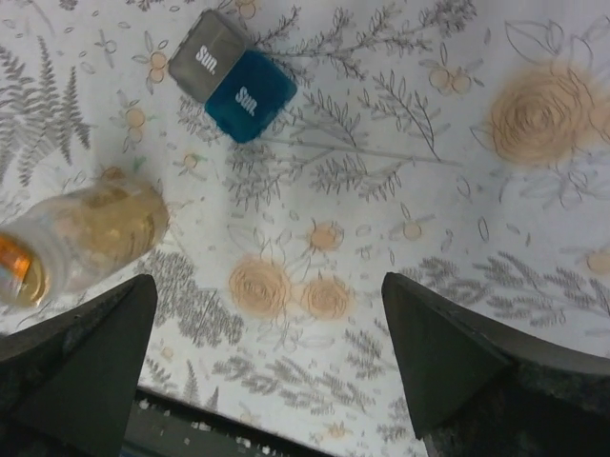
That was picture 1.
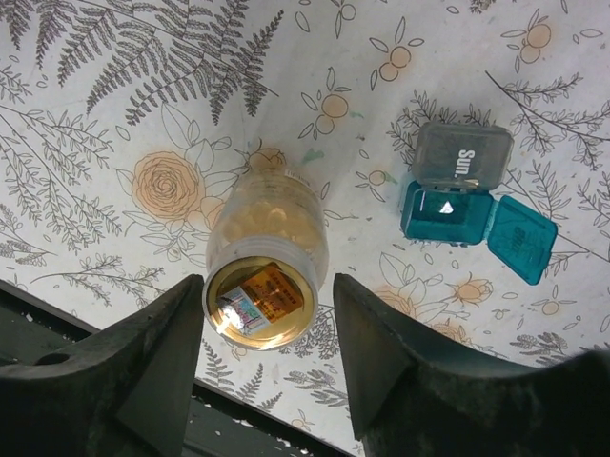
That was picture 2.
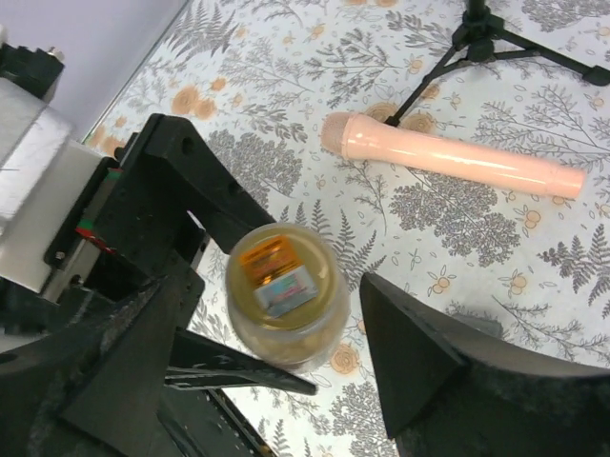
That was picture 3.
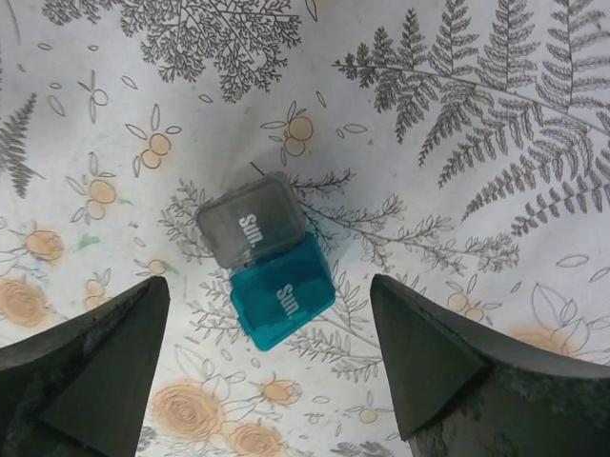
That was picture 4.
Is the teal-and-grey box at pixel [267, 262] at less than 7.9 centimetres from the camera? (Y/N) N
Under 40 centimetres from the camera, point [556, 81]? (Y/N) Y
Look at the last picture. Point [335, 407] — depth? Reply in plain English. The distance from the camera to point [335, 407] comes out to 21.5 centimetres.
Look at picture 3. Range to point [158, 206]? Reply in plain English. The distance from the camera to point [158, 206] comes out to 17.9 centimetres.
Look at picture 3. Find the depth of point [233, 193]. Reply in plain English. Looking through the camera, point [233, 193] is about 19.3 centimetres away.
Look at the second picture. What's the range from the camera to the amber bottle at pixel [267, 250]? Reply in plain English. The amber bottle at pixel [267, 250] appears at a camera distance of 13.3 centimetres.
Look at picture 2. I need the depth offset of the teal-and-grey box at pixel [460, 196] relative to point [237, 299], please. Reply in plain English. Subtracting the depth of point [237, 299] from that of the teal-and-grey box at pixel [460, 196] gives 6.7 centimetres.
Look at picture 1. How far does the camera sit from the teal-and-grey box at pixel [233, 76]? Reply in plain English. The teal-and-grey box at pixel [233, 76] appears at a camera distance of 19.7 centimetres.
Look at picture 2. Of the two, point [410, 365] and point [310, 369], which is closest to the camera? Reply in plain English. In the depth comparison of point [410, 365] and point [310, 369], the closer one is point [410, 365].
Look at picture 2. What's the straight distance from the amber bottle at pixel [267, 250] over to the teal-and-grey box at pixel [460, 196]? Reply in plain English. The amber bottle at pixel [267, 250] and the teal-and-grey box at pixel [460, 196] sit about 11.2 centimetres from each other.
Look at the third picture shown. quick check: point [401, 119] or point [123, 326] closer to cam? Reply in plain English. Weighing point [401, 119] against point [123, 326] for camera distance, the nearer is point [123, 326].
